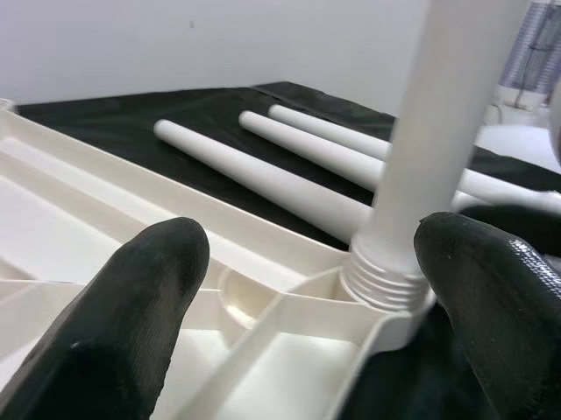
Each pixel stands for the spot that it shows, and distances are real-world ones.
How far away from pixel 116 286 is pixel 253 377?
0.153 meters

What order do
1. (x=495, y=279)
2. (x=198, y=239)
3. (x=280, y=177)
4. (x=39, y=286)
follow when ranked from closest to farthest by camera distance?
(x=495, y=279) < (x=198, y=239) < (x=39, y=286) < (x=280, y=177)

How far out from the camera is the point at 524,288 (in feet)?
0.208

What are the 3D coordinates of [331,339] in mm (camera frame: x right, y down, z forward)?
(28, 83, 227)

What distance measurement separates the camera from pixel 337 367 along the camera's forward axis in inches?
8.24

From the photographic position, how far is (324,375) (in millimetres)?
203

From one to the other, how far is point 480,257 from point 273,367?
158mm

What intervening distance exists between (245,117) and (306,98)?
0.247m

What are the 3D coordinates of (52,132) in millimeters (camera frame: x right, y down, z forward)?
(-281, -92, 424)

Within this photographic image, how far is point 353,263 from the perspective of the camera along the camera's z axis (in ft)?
0.760

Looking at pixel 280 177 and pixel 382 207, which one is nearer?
pixel 382 207

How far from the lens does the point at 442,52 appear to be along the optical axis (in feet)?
0.578

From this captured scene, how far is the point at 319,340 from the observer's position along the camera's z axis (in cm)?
22.5

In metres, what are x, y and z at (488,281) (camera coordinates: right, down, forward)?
(0.040, 0.014, 0.071)

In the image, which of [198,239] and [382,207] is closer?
[198,239]

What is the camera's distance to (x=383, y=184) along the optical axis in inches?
8.59

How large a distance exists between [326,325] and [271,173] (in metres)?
0.213

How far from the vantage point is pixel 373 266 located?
0.726 ft

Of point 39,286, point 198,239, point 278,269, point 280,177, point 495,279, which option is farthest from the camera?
point 280,177

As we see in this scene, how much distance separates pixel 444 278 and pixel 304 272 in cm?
19.4

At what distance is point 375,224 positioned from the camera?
0.226m

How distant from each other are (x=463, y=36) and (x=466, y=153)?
0.059m
